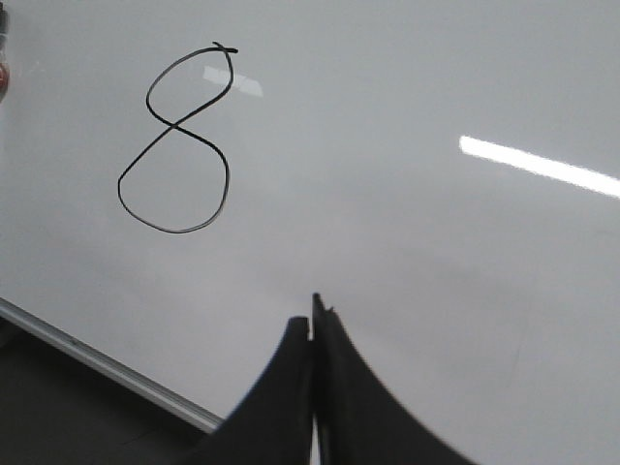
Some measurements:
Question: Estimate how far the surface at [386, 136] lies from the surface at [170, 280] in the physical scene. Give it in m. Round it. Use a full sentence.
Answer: As the crow flies, the surface at [170, 280] to the surface at [386, 136] is 0.22 m.

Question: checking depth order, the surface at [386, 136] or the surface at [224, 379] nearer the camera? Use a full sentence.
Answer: In this photo, of the surface at [386, 136] and the surface at [224, 379], the one closer to the camera is the surface at [386, 136].

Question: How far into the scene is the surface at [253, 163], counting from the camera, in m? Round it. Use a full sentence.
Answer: The camera depth at the surface at [253, 163] is 0.38 m.

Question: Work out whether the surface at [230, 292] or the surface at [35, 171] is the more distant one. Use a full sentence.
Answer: Of the two, the surface at [230, 292] and the surface at [35, 171], the farther is the surface at [35, 171].

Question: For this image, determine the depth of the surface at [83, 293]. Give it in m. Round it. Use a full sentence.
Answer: The range from the camera to the surface at [83, 293] is 0.46 m.

